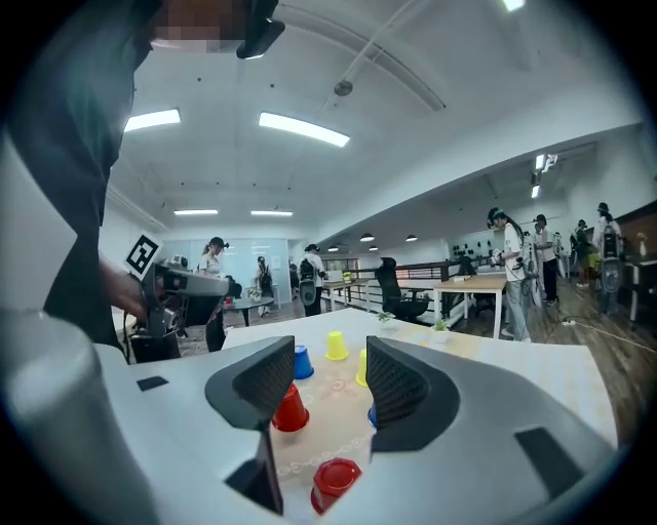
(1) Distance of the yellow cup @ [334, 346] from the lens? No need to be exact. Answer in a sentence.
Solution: From the viewpoint of this photo, the yellow cup @ [334, 346] is 0.5 m away.
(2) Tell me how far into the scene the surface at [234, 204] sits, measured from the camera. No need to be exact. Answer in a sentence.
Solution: Measured from the camera, the surface at [234, 204] is 4.5 m away.
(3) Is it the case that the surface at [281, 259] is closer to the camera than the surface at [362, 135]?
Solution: No.
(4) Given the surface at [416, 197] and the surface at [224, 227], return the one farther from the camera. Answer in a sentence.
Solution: In this photo, of the surface at [416, 197] and the surface at [224, 227], the more distant one is the surface at [224, 227].
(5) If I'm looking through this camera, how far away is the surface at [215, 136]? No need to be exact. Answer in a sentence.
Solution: The z-distance from the camera to the surface at [215, 136] is 2.1 m.
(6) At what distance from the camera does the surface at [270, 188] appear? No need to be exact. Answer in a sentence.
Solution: The surface at [270, 188] has a depth from the camera of 4.3 m.
